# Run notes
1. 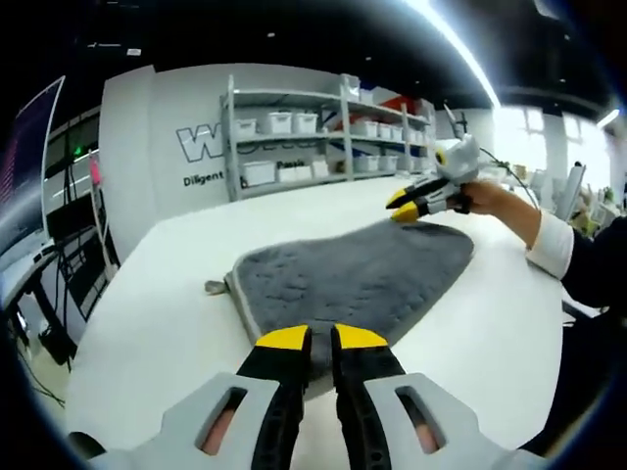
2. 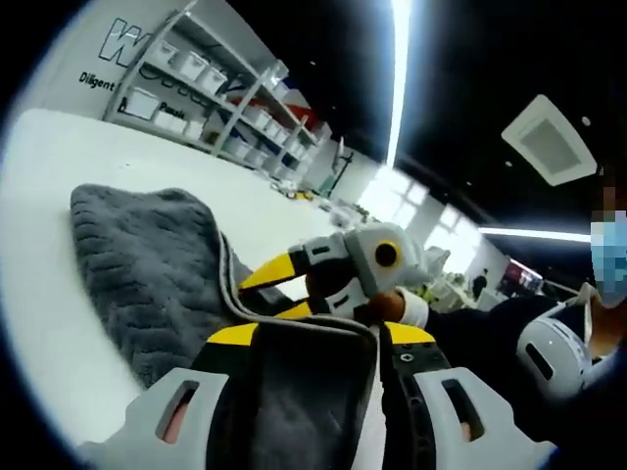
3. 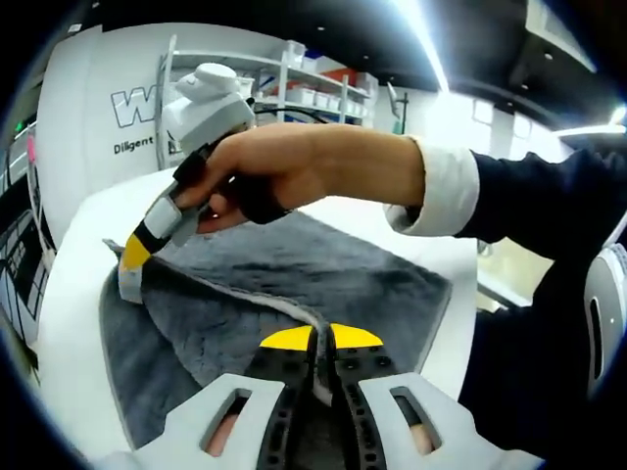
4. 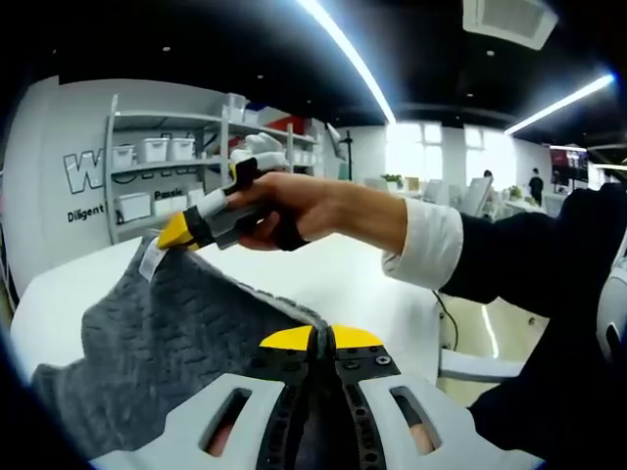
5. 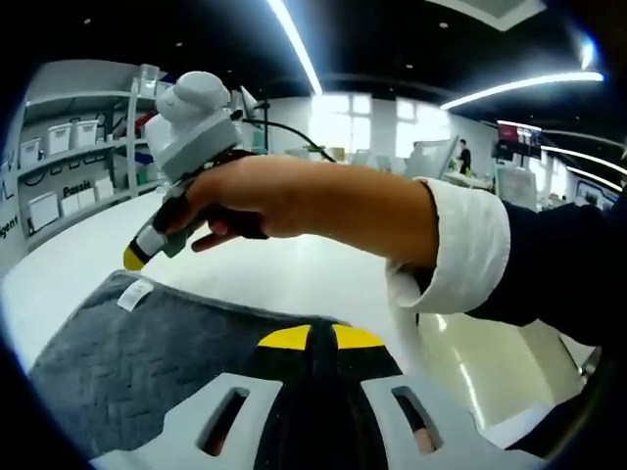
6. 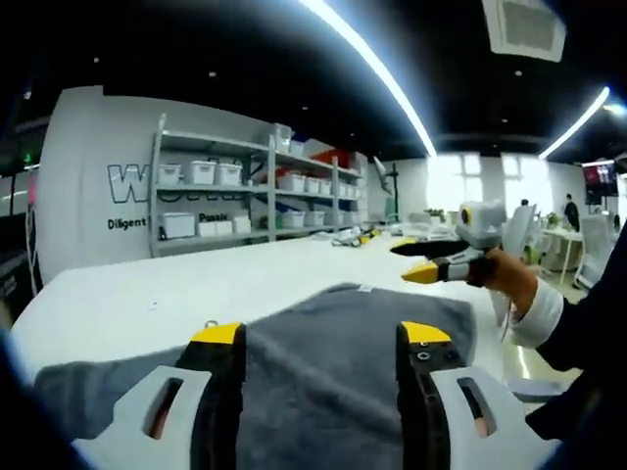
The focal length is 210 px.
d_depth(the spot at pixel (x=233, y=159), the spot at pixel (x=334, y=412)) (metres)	2.61
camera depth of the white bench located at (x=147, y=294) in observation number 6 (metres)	0.37
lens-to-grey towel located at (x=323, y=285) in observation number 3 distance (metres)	0.22
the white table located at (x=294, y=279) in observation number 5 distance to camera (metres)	0.24
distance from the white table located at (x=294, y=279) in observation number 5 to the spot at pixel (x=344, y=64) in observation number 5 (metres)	4.61
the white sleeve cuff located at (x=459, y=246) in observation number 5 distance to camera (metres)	0.10
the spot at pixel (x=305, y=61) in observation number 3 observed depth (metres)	2.27
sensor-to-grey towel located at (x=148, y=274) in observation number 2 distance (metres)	0.12
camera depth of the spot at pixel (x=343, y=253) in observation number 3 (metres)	0.27
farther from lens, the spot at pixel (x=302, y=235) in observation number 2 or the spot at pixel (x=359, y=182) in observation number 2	spot at pixel (x=359, y=182) in observation number 2
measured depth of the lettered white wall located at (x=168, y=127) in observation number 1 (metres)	1.75
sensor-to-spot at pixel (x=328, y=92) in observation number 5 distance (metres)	4.53
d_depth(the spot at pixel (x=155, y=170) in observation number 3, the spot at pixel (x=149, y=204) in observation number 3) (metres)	1.45
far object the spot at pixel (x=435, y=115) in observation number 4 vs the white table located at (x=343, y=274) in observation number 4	spot at pixel (x=435, y=115) in observation number 4
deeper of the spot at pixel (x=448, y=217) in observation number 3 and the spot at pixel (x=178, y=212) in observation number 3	spot at pixel (x=448, y=217) in observation number 3
